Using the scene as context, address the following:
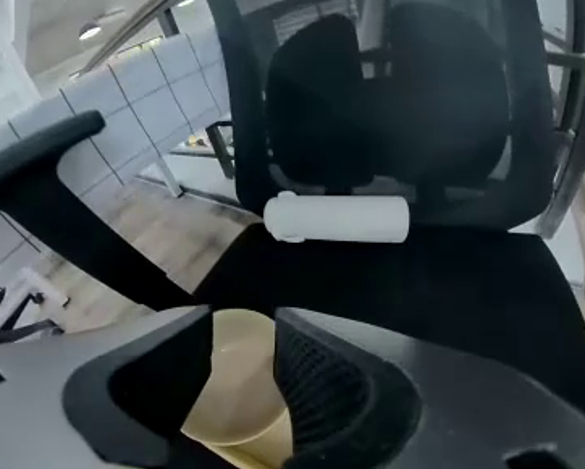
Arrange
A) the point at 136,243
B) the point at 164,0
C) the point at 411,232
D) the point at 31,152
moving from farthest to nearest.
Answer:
the point at 136,243
the point at 164,0
the point at 411,232
the point at 31,152

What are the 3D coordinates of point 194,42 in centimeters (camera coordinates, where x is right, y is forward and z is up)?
(-14.2, 28.8, 29.7)

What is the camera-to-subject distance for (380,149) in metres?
0.32

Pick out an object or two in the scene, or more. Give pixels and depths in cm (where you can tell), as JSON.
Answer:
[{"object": "dish", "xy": [235, 393], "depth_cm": 22.8}, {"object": "mesh backrest", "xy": [393, 63]}]

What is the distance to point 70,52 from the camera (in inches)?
122.93

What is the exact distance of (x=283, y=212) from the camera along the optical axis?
0.37 m

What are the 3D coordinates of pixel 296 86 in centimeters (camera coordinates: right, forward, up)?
(1.3, 31.3, 20.9)

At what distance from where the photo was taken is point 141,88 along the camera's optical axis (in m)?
0.25

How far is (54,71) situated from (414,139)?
7.07 m

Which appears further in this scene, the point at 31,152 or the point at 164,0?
the point at 164,0

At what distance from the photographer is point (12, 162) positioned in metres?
0.11

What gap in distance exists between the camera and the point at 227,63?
1.038 feet

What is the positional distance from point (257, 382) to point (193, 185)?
1.29 metres

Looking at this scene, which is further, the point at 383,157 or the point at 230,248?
the point at 230,248

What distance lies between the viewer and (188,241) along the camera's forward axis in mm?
1109

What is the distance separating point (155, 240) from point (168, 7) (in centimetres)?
109.7

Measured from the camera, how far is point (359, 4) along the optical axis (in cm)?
23.9

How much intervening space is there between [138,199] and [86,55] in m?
5.82
